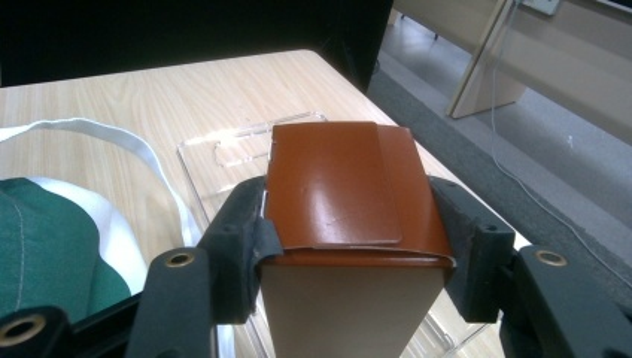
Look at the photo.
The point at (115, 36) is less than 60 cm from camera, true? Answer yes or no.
no

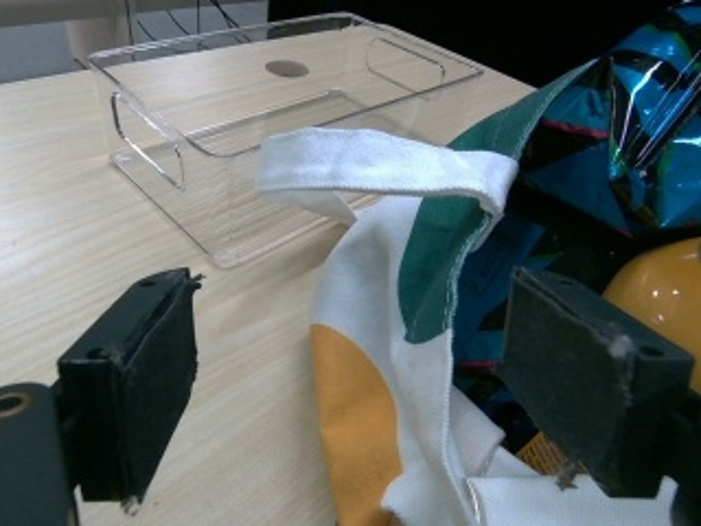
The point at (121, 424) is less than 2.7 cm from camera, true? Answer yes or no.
no

